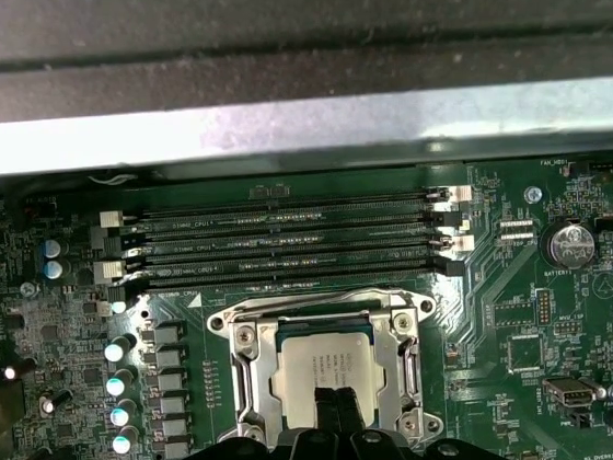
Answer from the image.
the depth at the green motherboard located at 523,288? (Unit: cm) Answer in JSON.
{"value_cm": 19.8}
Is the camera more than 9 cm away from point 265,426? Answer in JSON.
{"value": true}
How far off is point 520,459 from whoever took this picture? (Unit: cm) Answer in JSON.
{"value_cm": 20.1}
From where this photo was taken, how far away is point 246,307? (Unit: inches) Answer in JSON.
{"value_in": 7.6}
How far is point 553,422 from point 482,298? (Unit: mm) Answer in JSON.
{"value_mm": 68}
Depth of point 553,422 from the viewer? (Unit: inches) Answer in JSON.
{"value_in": 7.9}
